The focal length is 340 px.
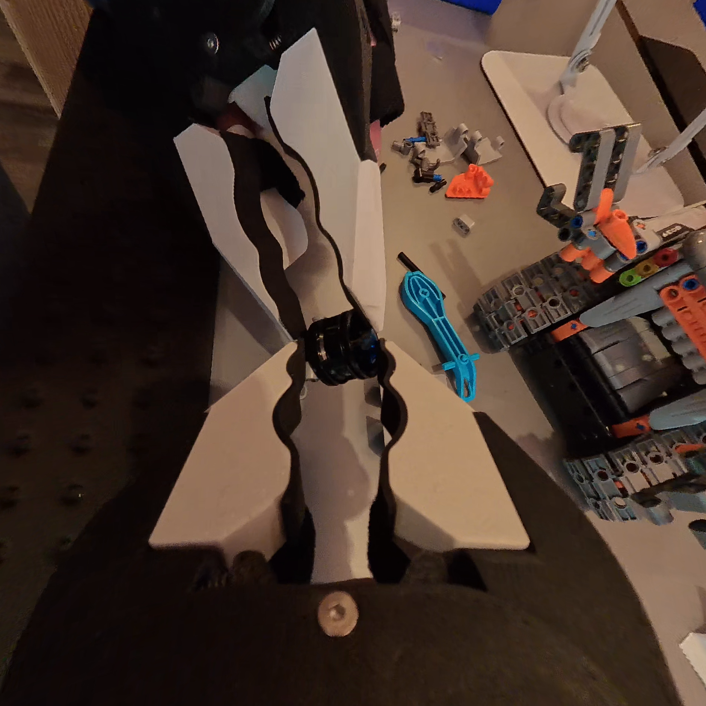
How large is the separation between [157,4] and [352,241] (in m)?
0.104

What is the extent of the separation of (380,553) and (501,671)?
0.154m

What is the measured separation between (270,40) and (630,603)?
17.7 cm

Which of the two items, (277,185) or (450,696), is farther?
(277,185)

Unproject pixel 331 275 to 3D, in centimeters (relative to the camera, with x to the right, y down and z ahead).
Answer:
(-1.6, -5.3, 24.3)

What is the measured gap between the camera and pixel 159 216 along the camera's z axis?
204 millimetres

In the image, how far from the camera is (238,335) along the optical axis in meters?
0.209

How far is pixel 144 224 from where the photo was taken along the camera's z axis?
0.655ft

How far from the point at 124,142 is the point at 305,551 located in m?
0.265

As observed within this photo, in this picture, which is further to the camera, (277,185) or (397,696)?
(277,185)

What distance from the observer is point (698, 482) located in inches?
5.03

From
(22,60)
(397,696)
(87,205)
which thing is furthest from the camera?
(22,60)

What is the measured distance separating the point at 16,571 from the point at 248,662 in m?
0.155

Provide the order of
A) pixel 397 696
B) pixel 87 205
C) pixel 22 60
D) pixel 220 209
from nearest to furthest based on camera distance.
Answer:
pixel 397 696 < pixel 220 209 < pixel 87 205 < pixel 22 60

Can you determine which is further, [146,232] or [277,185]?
[146,232]

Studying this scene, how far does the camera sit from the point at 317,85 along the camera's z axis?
0.120 m

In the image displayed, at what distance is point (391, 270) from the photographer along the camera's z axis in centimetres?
25.8

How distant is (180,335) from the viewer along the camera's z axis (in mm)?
180

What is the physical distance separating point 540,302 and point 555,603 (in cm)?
19.4

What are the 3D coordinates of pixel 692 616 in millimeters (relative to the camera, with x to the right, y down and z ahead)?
(208, 163, 209)

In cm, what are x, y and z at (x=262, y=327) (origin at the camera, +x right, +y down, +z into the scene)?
(-5.8, -1.5, 21.5)

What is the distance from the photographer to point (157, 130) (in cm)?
14.5

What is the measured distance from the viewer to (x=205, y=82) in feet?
0.437
